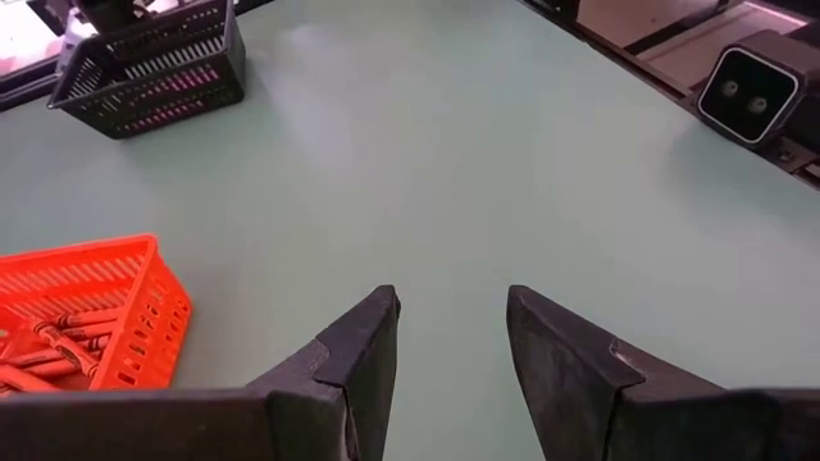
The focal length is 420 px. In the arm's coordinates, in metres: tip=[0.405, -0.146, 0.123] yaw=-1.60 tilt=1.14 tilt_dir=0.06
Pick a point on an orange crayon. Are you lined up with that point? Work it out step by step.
Orange crayon: at (74, 354)
Spot straight below the gripper: (486, 443)
Offset right in the image: about -0.220 m
Offset up in the image: about 0.051 m
Image right, in the arm's axes = (cos(yaw), sin(yaw)) = (cos(-1.60), sin(-1.60)) = (-0.029, -1.000)
Image up, in the arm's axes = (-sin(yaw), cos(yaw)) = (1.000, -0.029)
Move = offset right * image right + offset up * image up = -0.220 * (-0.029, -1.000) + 0.051 * (1.000, -0.029) = (0.057, 0.219) m
Goal = tip + move = (0.405, -0.146) + (0.057, 0.219) = (0.462, 0.073) m
Distance to move = sqrt(0.057^2 + 0.219^2) = 0.226 m
Lined up (within 0.02 m)? 0.226 >= 0.02, so no
